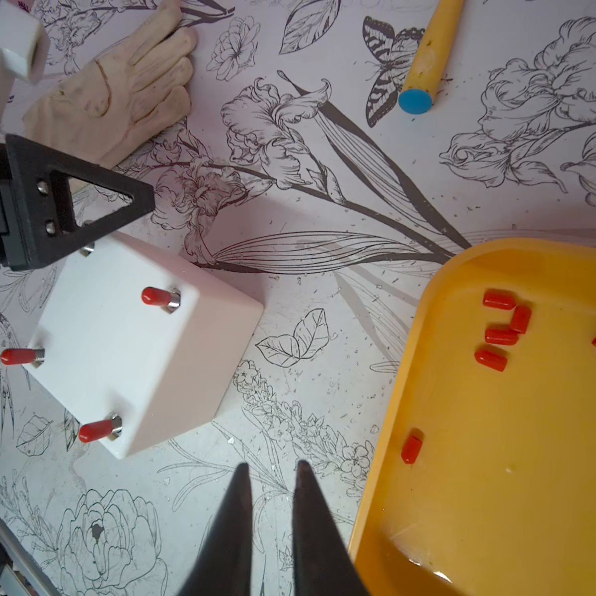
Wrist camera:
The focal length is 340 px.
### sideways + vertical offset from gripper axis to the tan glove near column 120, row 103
The sideways and vertical offset from the gripper's axis to the tan glove near column 120, row 103 is 17 centimeters to the left and 10 centimeters up.

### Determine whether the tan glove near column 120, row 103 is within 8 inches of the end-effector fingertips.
No.

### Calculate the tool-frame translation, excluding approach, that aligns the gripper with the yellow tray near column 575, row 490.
It's 19 centimeters to the right and 11 centimeters down.

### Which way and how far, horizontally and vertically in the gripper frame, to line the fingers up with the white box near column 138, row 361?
The in-plane displacement from the gripper axis to the white box near column 138, row 361 amounts to 8 centimeters to the left and 4 centimeters down.

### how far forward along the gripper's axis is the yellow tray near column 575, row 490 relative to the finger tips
I'd say 7 centimeters.

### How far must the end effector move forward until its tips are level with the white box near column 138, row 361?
Estimated 10 centimeters.

